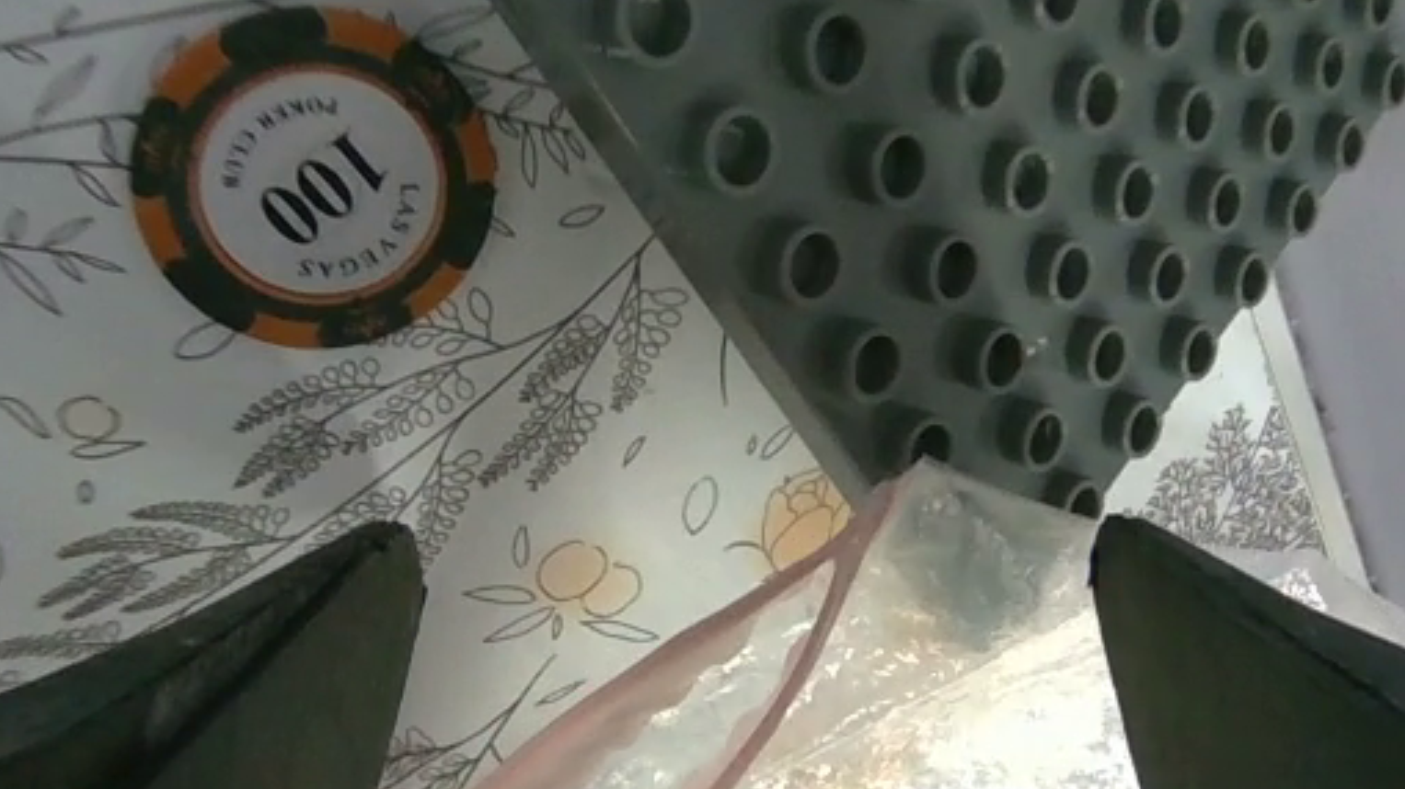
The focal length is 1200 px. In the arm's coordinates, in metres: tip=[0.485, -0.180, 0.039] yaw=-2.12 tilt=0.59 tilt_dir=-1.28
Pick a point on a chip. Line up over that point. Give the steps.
Chip: at (313, 155)
Where the gripper would land: (670, 442)
Offset right in the picture: about -0.043 m
Offset up in the picture: about 0.047 m
Picture right, in the arm's axes = (cos(yaw), sin(yaw)) = (cos(-2.12), sin(-2.12)) = (-0.522, -0.853)
Picture up, in the arm's axes = (-sin(yaw), cos(yaw)) = (0.853, -0.522)
Move = offset right * picture right + offset up * picture up = -0.043 * (-0.522, -0.853) + 0.047 * (0.853, -0.522) = (0.063, 0.012) m
New position = tip + move = (0.485, -0.180) + (0.063, 0.012) = (0.548, -0.168) m
Distance to move = sqrt(0.063^2 + 0.012^2) = 0.064 m
Lined up already (within 0.02 m)? 0.064 >= 0.02, so no
